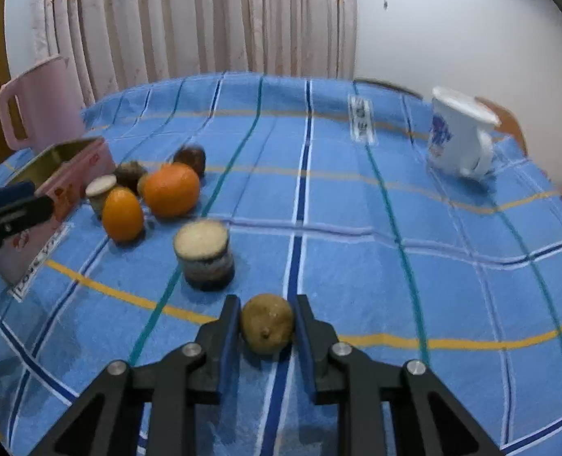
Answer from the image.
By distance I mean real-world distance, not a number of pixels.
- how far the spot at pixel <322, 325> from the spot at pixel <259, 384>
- 45 millimetres or so.
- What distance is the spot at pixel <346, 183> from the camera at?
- 225 millimetres, roughly.
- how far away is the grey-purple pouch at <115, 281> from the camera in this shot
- I don't see any grey-purple pouch in this image.
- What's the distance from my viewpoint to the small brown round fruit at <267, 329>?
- Close to 101 millimetres.
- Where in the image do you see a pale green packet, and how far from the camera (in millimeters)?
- There isn't a pale green packet in this view.
